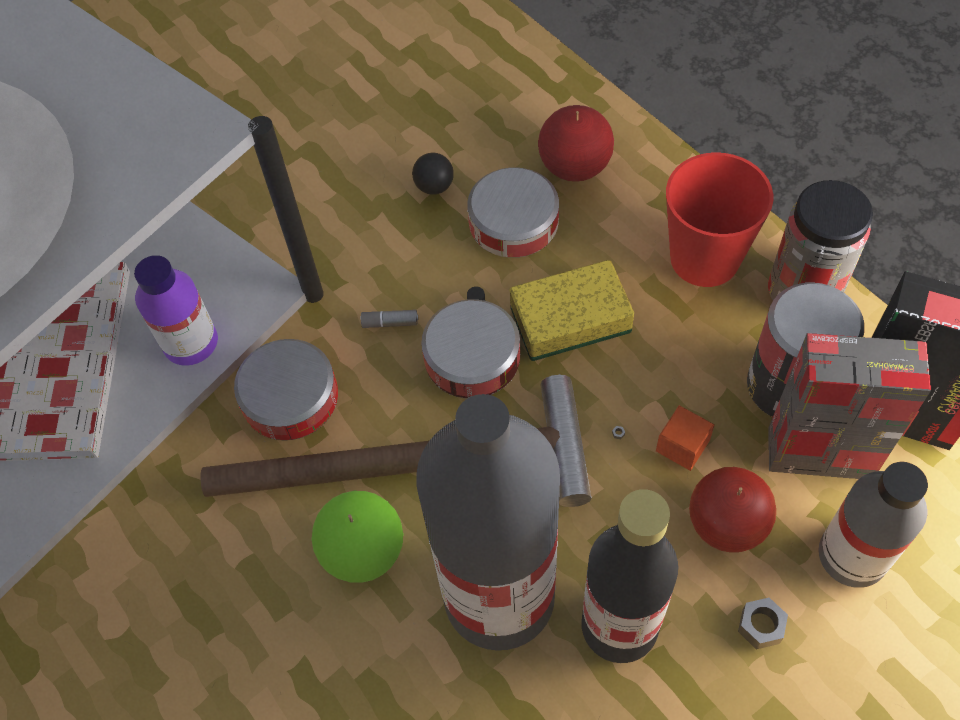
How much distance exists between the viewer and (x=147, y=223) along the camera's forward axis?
796 mm

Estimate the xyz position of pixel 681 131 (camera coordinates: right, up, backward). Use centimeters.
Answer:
(35.7, 40.5, -198.8)

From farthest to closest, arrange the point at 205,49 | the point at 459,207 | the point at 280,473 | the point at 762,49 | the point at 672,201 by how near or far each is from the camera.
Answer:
the point at 762,49
the point at 205,49
the point at 459,207
the point at 672,201
the point at 280,473

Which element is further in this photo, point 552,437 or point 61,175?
point 552,437

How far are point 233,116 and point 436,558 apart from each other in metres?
0.364

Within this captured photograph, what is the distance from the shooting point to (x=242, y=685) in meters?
0.862

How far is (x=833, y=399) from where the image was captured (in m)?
0.812

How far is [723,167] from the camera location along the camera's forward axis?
0.984 metres

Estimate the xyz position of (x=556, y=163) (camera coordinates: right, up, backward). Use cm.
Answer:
(7.2, 18.4, -105.0)

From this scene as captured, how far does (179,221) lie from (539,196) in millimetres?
344

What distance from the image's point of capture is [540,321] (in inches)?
38.32

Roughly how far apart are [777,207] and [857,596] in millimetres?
1133

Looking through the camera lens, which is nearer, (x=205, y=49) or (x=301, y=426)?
(x=301, y=426)

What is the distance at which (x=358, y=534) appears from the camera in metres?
0.850

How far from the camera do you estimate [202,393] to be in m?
0.978

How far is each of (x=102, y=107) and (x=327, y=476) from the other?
33.7 centimetres

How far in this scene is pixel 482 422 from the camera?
61.7cm
